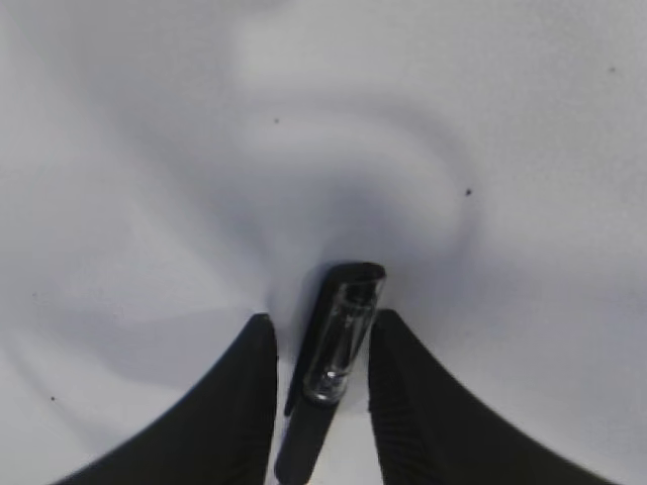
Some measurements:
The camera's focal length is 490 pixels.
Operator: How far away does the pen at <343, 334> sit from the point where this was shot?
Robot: Looks like 113mm.
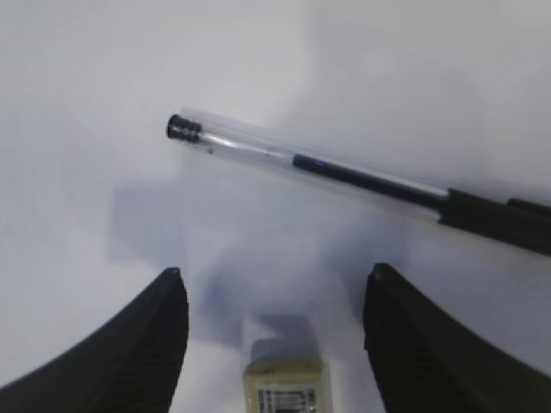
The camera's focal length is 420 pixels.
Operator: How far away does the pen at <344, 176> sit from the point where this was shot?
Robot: Looks like 125mm.
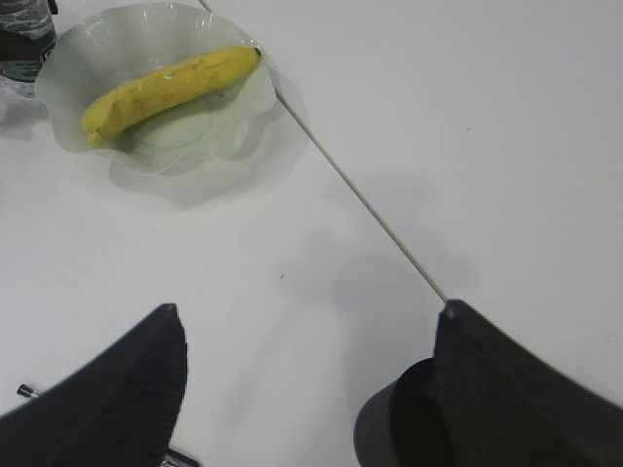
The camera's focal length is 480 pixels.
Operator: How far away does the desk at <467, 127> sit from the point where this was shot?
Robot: Looks like 562mm.
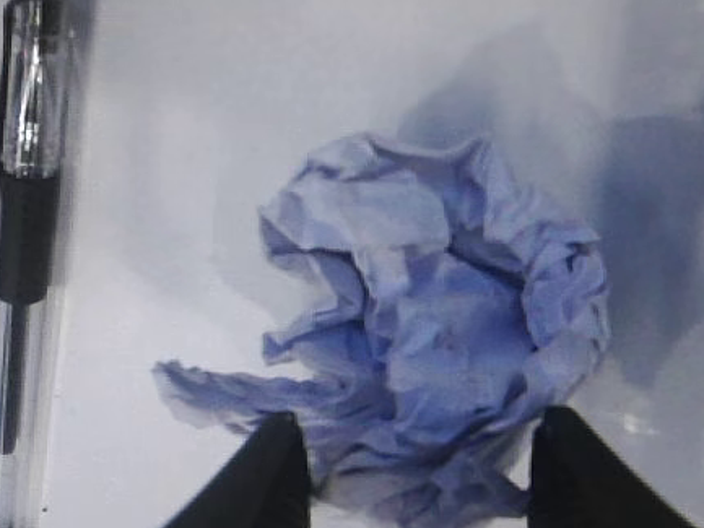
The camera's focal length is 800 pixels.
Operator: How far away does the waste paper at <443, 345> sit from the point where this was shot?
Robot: Looks like 117mm.
